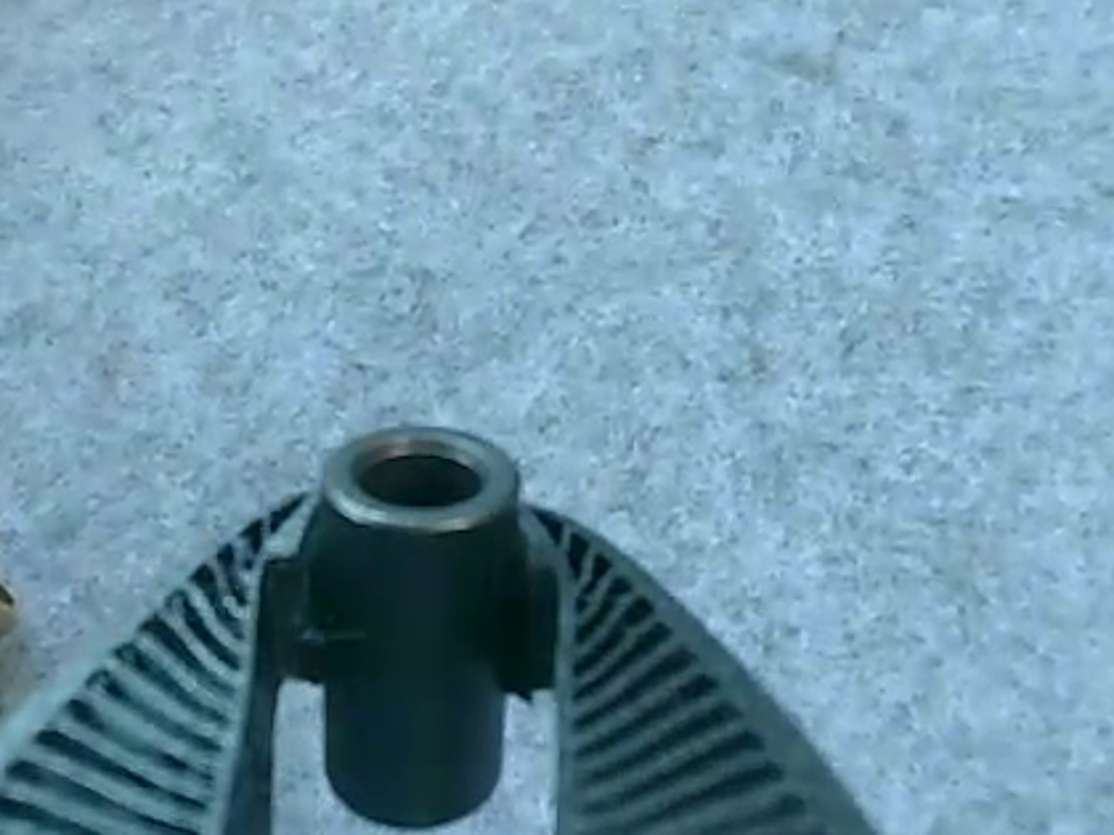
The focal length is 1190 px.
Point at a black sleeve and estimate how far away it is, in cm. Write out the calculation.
Pixel: (409, 648)
Edges: (423, 428), (423, 828)
Span in the image = 828 - 428 = 400 px
True span ~ 4.1 cm
Depth = focal length * true span / span in the image = 1190 * 4.1 / 400 = 12.2 cm
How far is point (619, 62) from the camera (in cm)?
26.8
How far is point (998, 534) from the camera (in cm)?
19.5
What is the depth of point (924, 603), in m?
0.189
